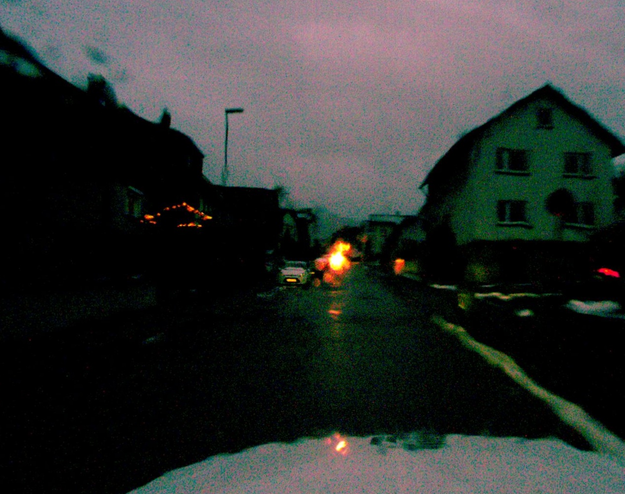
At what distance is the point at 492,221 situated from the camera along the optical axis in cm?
2532

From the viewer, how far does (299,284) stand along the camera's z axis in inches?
1069

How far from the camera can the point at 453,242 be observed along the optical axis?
26.2m

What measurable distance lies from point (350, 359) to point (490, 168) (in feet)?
69.3

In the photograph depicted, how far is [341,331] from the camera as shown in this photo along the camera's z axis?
10.4m

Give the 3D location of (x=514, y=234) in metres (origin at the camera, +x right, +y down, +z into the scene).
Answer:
(11.29, -0.69, 25.27)

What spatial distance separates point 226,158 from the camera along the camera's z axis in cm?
2197

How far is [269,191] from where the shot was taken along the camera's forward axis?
46.7 metres

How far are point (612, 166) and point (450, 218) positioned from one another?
10.3 metres

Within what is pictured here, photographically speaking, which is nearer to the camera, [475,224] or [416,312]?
[416,312]

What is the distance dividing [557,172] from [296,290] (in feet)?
53.9

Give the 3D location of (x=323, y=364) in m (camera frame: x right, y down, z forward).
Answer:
(0.18, 1.76, 7.32)

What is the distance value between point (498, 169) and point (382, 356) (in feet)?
69.1

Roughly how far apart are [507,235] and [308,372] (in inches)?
845

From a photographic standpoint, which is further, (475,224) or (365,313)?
(475,224)

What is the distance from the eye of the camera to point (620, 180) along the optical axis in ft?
81.8

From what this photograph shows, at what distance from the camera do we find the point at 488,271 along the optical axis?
82.2 ft

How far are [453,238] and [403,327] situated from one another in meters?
20.4

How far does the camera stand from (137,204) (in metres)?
26.4

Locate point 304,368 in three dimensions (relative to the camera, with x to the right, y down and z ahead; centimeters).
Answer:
(-10, 176, 705)
